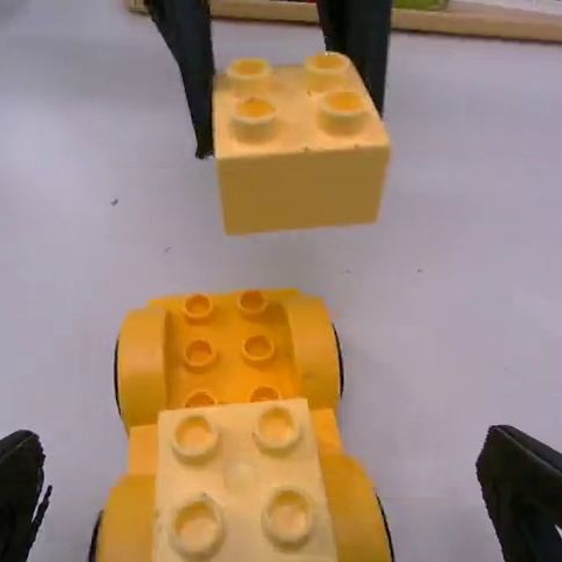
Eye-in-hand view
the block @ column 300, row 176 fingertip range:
5.6 cm
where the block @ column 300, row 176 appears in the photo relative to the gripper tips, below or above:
above
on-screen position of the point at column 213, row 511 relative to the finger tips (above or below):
below
